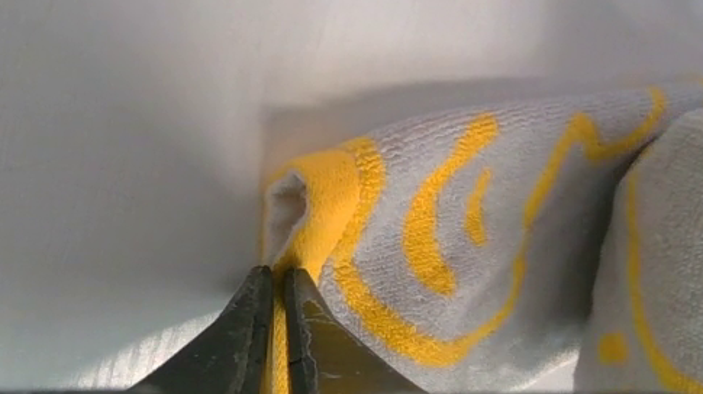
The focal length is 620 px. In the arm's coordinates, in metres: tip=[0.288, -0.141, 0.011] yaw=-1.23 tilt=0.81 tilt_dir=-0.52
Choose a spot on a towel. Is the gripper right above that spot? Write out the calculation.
Towel: at (445, 219)
Where the gripper would land: (269, 276)
Gap right in the image ≈ 0.054 m
Gap up in the image ≈ 0.004 m
Image right, in the arm's axes = (cos(yaw), sin(yaw)) = (cos(-1.23), sin(-1.23)) = (0.334, -0.942)
Image up, in the arm's axes = (-sin(yaw), cos(yaw)) = (0.942, 0.334)
Move = gap right * image right + gap up * image up = 0.054 * (0.334, -0.942) + 0.004 * (0.942, 0.334) = (0.022, -0.050) m
Target = tip + move = (0.288, -0.141) + (0.022, -0.050) = (0.310, -0.191) m
Length of the move = sqrt(0.022^2 + (-0.050)^2) = 0.055 m
Lined up (within 0.02 m)? 0.055 >= 0.02, so no
